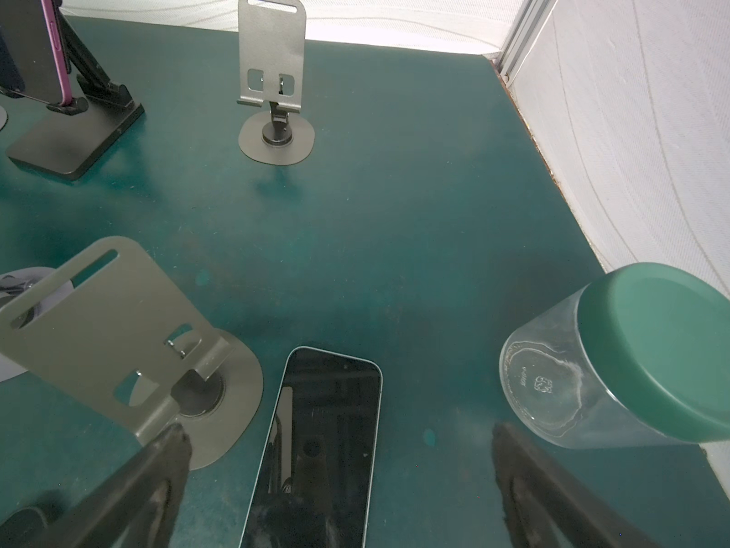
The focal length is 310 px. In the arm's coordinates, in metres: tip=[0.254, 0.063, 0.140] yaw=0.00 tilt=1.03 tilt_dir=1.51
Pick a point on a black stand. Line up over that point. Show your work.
Black stand: at (78, 142)
Going straight down, the gripper lands at: (317, 456)
Error right in the picture: about -0.245 m
Error up in the picture: about 0.253 m
Picture right, in the arm's axes = (cos(yaw), sin(yaw)) = (cos(0.00), sin(0.00)) = (1.000, 0.000)
Picture up, in the arm's axes = (-sin(yaw), cos(yaw)) = (0.000, 1.000)
Move = error right * picture right + error up * picture up = -0.245 * (1.000, 0.000) + 0.253 * (0.000, 1.000) = (-0.245, 0.253) m
New position = tip + move = (0.254, 0.063) + (-0.245, 0.253) = (0.009, 0.316) m
Length of the move = sqrt((-0.245)^2 + 0.253^2) = 0.352 m
Lined up before moving (within 0.02 m)? 0.352 >= 0.02, so no
